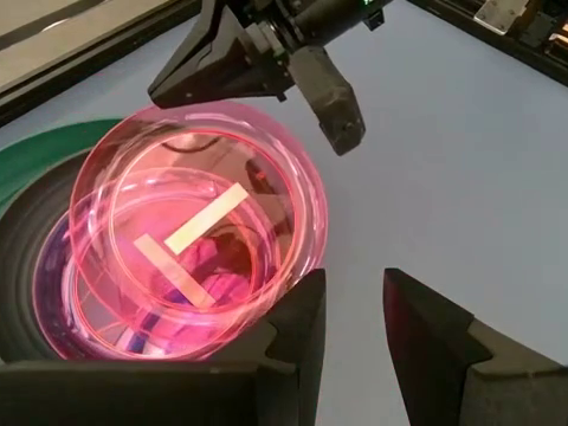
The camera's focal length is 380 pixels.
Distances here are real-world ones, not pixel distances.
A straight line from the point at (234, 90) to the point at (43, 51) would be 28.4 centimeters long.
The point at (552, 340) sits 30.7 centimeters from the camera.
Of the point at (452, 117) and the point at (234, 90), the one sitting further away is the point at (452, 117).
